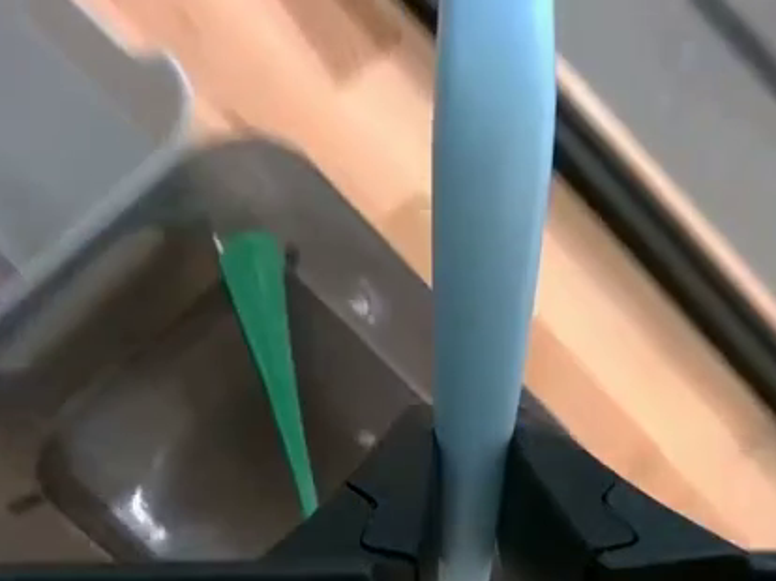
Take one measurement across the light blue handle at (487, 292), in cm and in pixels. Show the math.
True size ≈ 1.3 cm
Endpoints: (436, 290), (533, 294)
Size in pixels = √((533 − 436)² + (294 − 290)²) = 97 px
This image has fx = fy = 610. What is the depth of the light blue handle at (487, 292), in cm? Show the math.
Depth = focal length × true size ÷ size in pixels = 610 × 1.3 ÷ 97 = 8.2 cm
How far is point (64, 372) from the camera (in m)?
0.22
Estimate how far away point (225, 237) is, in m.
0.24
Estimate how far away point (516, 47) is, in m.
0.07
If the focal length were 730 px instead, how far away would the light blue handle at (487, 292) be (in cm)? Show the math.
Depth = focal length × true size ÷ size in pixels = 730 × 1.3 ÷ 97 = 9.8 cm
